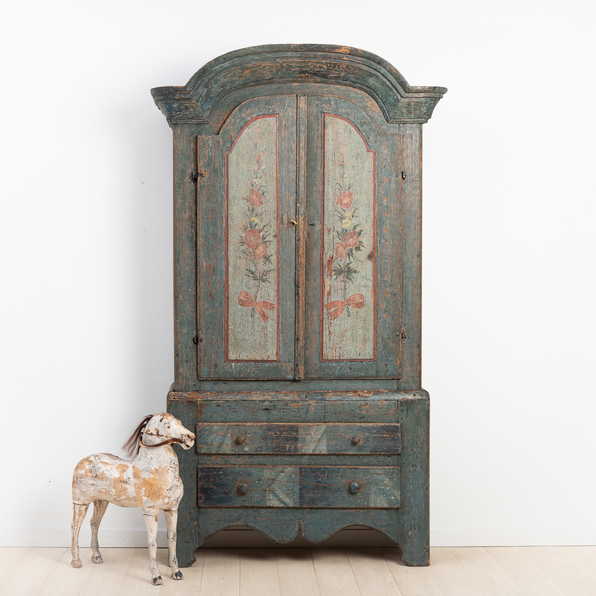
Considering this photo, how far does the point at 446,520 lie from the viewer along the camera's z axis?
9.22 ft

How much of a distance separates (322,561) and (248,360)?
988 mm

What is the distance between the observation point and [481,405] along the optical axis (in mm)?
2816

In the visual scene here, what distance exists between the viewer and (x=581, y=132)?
277 cm

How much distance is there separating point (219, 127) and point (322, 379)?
3.82 ft

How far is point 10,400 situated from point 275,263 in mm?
1515

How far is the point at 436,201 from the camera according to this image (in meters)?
2.77

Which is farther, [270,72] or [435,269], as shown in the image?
[435,269]

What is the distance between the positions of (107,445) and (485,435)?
6.16 feet

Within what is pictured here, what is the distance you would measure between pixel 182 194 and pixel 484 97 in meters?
1.55

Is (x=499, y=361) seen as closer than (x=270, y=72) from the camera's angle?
No

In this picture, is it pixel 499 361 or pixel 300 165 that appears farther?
pixel 499 361

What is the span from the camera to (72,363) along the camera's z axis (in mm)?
2775

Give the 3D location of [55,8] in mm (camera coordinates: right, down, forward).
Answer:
(-1163, -1390, 2707)

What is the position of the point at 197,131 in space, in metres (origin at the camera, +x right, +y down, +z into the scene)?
(-0.43, -0.71, 2.40)

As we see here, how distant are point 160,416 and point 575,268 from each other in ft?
6.89

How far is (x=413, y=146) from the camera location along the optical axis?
95.0 inches

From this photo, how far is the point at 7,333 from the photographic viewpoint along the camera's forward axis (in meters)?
2.76

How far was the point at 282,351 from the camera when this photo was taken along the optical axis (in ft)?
7.92

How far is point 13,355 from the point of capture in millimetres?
2768

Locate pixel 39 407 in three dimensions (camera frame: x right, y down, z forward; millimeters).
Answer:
(-1272, 536, 2773)
